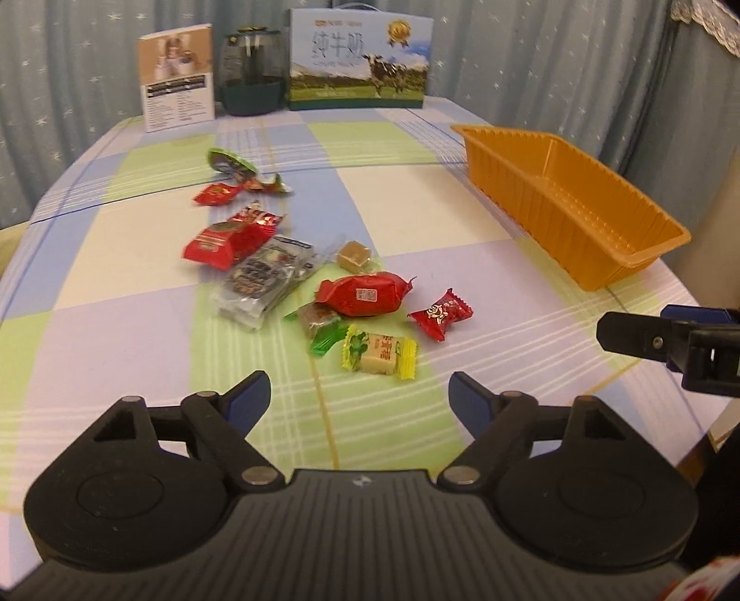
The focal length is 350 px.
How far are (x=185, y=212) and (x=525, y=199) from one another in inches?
13.65

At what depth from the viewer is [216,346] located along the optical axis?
0.211 meters

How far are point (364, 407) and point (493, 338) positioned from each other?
0.357 feet

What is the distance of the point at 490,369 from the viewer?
0.705 ft

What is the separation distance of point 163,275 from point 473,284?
0.257 metres

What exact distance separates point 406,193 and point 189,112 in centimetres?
44.0

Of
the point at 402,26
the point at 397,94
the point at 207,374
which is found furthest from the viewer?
the point at 397,94

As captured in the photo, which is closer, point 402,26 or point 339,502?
point 339,502

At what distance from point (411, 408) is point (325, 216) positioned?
20.6 centimetres

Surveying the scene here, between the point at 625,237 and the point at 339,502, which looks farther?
the point at 625,237

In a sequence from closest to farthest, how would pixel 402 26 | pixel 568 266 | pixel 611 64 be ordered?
pixel 568 266, pixel 402 26, pixel 611 64

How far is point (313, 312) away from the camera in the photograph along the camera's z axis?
22.1 centimetres

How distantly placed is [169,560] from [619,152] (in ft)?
5.257

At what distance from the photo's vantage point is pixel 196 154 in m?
0.419

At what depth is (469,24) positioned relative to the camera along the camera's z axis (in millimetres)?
682

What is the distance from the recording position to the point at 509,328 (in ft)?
0.794

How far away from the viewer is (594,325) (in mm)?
249

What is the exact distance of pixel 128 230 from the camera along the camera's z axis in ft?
0.959

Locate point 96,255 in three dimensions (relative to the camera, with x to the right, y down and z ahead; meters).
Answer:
(-0.258, -0.036, 0.263)

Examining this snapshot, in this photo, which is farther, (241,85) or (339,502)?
(241,85)

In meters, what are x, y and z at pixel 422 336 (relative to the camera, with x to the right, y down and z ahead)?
(0.042, 0.030, 0.232)

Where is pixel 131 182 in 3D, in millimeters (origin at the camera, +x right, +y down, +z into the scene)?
(-298, -143, 361)

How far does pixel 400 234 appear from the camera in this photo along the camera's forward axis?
314 millimetres
